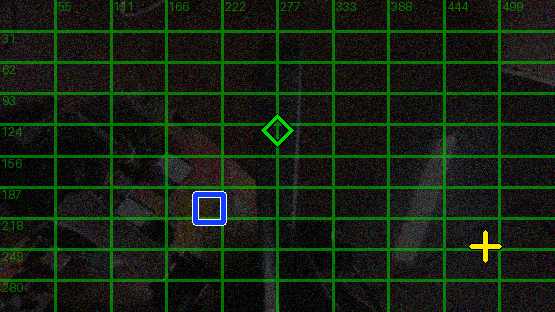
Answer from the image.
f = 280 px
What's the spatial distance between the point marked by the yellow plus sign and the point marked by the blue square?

2.51 metres.

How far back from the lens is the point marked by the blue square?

2.98 metres.

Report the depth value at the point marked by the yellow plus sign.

2.22 metres.

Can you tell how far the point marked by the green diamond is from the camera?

0.05 metres.

